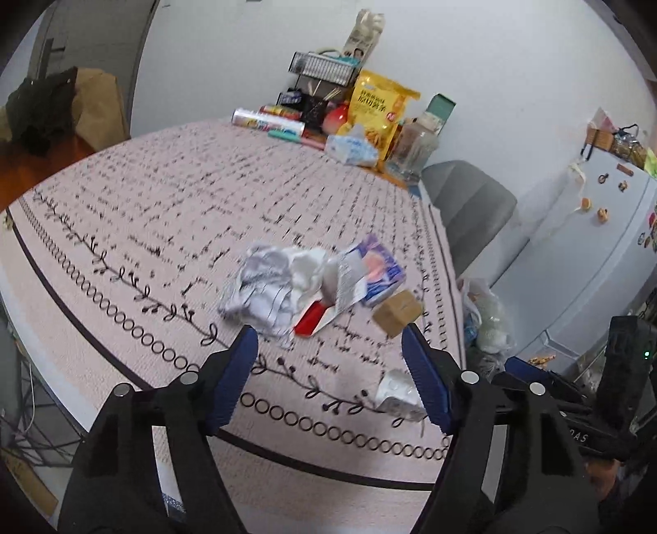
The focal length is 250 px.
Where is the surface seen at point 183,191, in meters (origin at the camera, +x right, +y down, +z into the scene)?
(-0.195, -0.096, 0.291)

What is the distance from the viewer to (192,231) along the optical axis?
0.25 metres

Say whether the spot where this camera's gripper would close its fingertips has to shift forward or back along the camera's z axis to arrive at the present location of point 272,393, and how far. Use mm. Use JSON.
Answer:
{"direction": "forward", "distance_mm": 29}

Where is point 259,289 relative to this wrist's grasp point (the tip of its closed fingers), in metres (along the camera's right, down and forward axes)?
(-0.046, -0.017, 0.035)

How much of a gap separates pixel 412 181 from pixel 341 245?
500 millimetres

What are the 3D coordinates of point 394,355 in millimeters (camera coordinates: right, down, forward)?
(64, 88, 225)

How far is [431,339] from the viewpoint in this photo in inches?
10.21

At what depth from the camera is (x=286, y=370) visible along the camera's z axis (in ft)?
0.58

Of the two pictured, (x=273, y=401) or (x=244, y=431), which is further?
(x=273, y=401)

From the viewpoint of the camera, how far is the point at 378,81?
2.119 feet

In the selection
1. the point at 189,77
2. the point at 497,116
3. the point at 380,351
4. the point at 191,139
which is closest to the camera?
the point at 380,351

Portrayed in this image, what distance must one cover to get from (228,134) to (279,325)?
20.57 inches

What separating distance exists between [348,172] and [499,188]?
2.116 feet

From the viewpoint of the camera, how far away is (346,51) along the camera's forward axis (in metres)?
0.76

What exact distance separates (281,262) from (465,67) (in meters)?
1.16

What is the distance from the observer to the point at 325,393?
6.84 inches

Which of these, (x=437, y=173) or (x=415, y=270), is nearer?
(x=415, y=270)

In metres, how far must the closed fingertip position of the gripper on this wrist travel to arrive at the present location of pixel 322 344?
0.09

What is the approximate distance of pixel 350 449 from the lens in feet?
0.47

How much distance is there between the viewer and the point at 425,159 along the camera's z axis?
2.217 ft

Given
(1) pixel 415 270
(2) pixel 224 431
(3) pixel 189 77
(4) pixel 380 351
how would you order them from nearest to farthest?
1. (2) pixel 224 431
2. (4) pixel 380 351
3. (1) pixel 415 270
4. (3) pixel 189 77

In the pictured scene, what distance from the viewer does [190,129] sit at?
478 mm

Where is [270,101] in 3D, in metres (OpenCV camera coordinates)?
(-0.276, -0.771, 1.007)

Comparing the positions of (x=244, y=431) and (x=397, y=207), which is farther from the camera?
(x=397, y=207)

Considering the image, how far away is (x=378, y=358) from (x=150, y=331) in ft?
0.64

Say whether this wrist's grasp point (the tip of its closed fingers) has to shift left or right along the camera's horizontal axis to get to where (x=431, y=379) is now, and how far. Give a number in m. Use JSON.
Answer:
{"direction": "right", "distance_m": 0.038}

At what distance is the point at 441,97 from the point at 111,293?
44.07 inches
